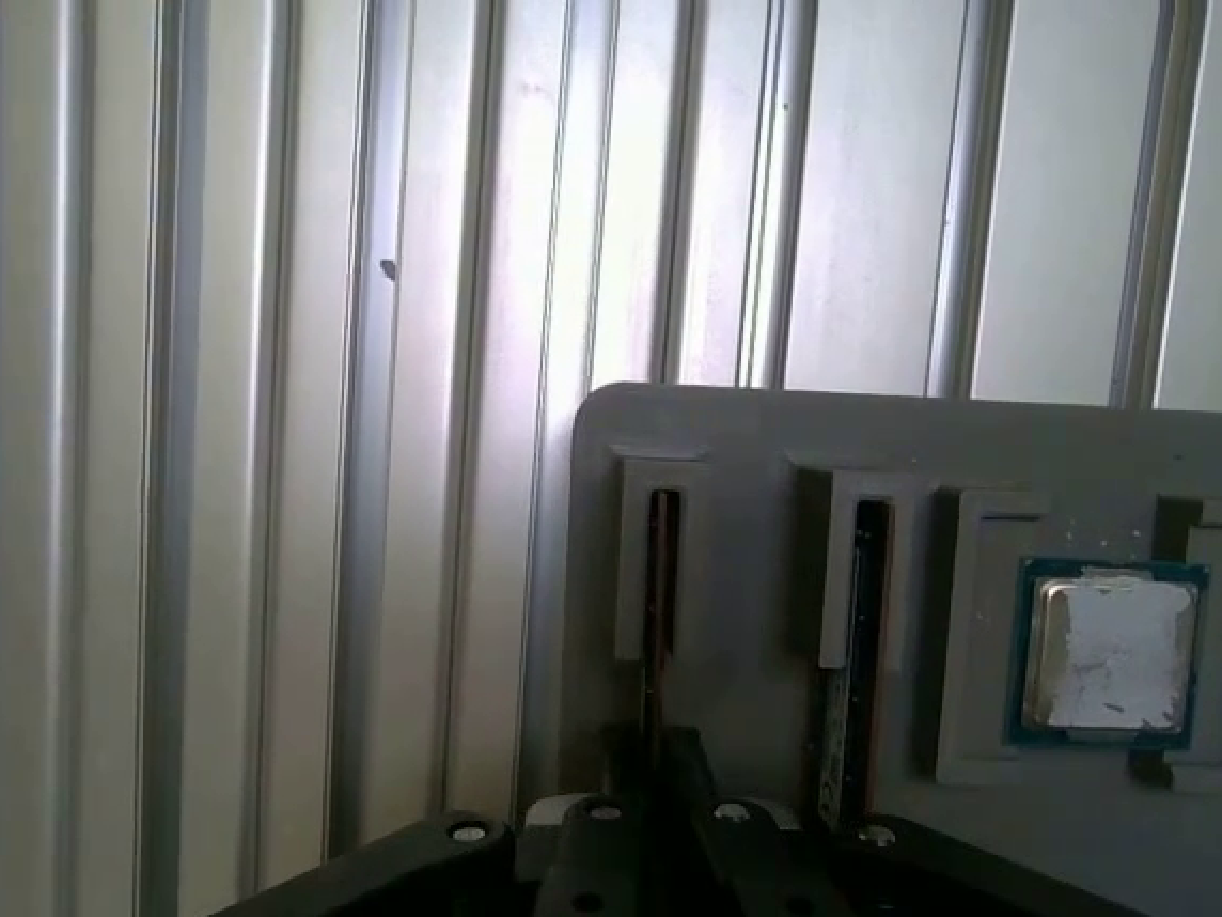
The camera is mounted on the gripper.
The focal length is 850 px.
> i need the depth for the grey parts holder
163 mm
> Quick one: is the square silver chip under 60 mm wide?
Yes
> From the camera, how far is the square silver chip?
157 mm
